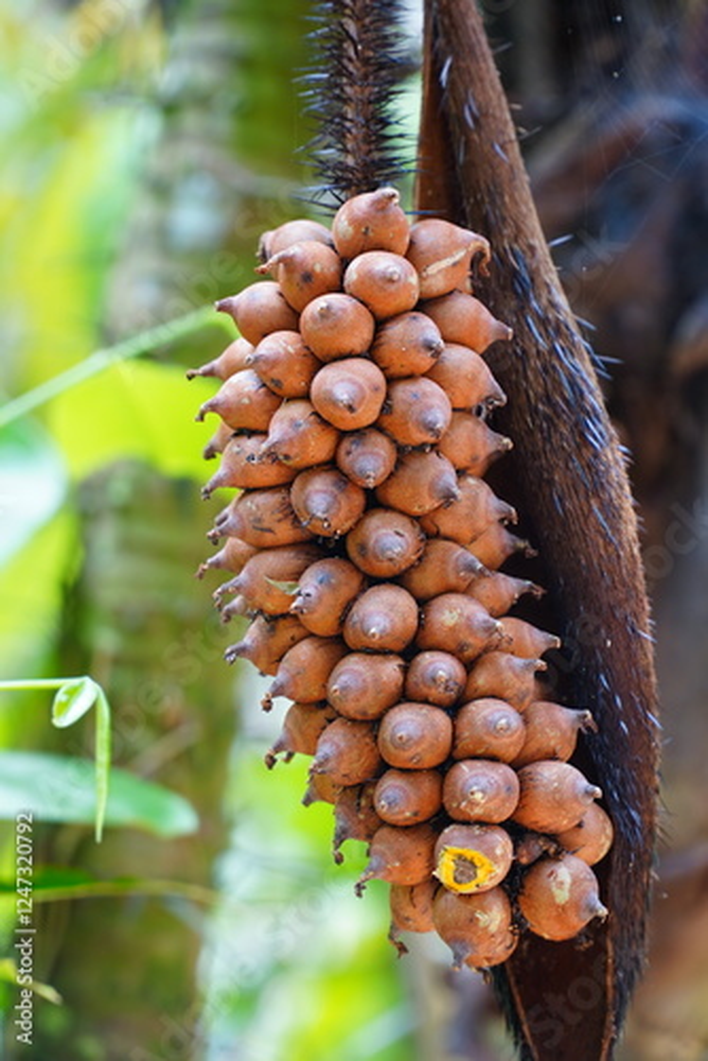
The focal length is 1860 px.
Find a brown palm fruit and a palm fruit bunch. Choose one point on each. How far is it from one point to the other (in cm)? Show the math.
Brown palm fruit: at (272, 578), depth ≈ 83.9 cm
Palm fruit bunch: at (395, 578), depth ≈ 84.2 cm
Gap across the image ≈ 5.5 cm
Depth gap = 84.2 − 83.9 = 0.3 cm
Straight-line distance = √(gap across the image² + depth gap²) = √(5.5² + 0.3²) = 5.5 cm
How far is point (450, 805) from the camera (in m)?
0.809
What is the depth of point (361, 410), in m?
0.815
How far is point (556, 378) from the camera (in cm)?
88.8
